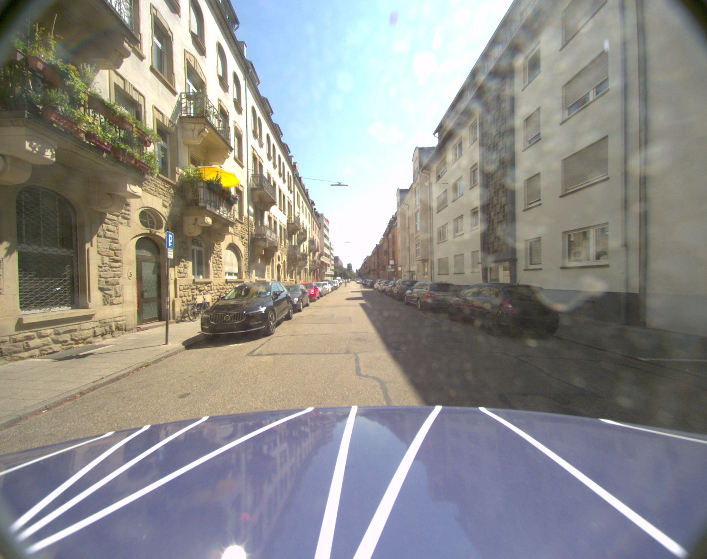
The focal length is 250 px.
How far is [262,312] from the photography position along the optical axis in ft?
23.0

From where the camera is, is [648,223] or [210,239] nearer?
[648,223]

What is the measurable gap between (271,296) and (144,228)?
4909 millimetres

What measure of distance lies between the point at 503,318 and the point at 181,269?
11423mm

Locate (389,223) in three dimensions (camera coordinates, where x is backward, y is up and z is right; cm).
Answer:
(-5681, 1338, 788)

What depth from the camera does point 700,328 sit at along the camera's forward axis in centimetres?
591

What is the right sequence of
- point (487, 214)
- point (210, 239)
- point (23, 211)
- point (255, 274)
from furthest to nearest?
1. point (255, 274)
2. point (487, 214)
3. point (210, 239)
4. point (23, 211)

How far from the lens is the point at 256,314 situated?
6924 millimetres

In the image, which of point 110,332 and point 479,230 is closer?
point 110,332

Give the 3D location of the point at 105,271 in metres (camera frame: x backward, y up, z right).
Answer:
(-6.77, 0.30, -6.81)

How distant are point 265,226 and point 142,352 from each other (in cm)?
1570

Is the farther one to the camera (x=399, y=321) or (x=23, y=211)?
(x=399, y=321)

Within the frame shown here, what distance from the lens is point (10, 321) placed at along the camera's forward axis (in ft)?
15.9

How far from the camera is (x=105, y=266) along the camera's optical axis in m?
6.79

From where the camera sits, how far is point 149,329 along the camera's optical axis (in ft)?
27.1

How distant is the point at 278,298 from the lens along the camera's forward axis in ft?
27.4

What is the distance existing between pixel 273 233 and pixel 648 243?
19.3m

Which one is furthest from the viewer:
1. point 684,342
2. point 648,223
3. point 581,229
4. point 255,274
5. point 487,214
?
point 255,274

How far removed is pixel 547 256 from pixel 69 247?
619 inches

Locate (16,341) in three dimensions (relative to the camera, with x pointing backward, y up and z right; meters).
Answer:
(-4.90, -1.17, -6.68)

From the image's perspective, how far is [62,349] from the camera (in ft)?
18.6

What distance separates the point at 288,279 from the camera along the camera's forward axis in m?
27.8

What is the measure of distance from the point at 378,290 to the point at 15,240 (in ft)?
96.4
